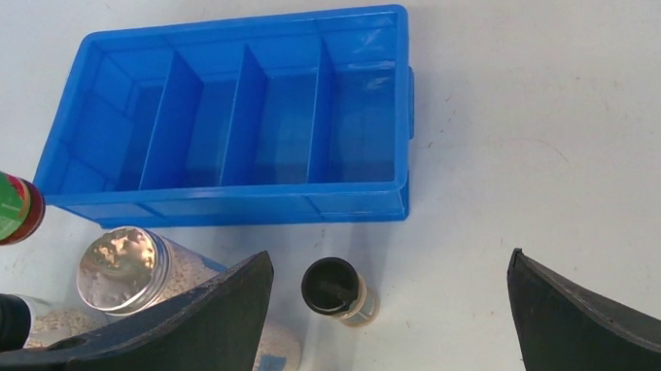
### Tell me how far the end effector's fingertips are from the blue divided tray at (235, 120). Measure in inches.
12.9 inches.

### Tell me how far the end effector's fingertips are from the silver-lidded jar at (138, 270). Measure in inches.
7.9 inches.

